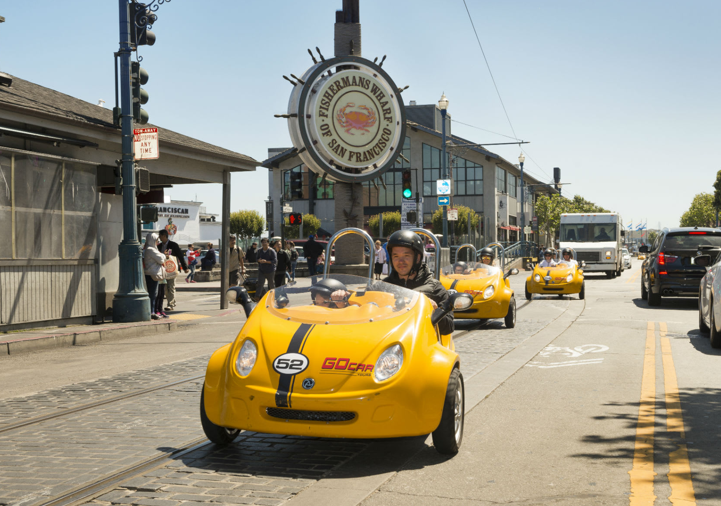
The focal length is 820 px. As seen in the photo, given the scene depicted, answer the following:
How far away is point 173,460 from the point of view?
5211 millimetres

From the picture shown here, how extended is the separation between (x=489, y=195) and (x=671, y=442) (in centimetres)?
6750

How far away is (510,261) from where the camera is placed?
4613 cm

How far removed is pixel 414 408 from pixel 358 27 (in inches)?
923

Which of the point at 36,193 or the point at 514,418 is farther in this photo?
the point at 36,193

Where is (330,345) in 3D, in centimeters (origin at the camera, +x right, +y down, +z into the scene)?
(-19, 58, 513)

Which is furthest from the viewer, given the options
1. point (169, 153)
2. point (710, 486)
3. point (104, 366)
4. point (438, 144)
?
point (438, 144)

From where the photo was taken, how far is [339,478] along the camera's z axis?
4.77 meters

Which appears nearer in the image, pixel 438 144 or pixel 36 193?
pixel 36 193

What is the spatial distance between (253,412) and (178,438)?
114cm

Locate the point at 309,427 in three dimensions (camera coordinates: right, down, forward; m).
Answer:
(-0.30, 1.04, 4.88)

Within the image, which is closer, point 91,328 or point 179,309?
point 91,328

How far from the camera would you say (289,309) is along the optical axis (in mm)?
5684

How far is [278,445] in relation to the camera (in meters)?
5.62

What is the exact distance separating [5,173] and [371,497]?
1080cm

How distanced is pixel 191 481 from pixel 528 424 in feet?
9.07

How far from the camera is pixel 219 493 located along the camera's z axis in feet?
14.6

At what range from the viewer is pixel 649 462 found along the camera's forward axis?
203 inches

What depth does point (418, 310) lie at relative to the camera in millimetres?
5658

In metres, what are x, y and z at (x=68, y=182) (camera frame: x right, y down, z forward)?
(-5.22, -1.27, 14.62)

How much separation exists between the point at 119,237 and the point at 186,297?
313 inches

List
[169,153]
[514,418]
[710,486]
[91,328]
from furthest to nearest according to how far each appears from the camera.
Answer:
[169,153] > [91,328] > [514,418] > [710,486]

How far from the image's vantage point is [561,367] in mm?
9357
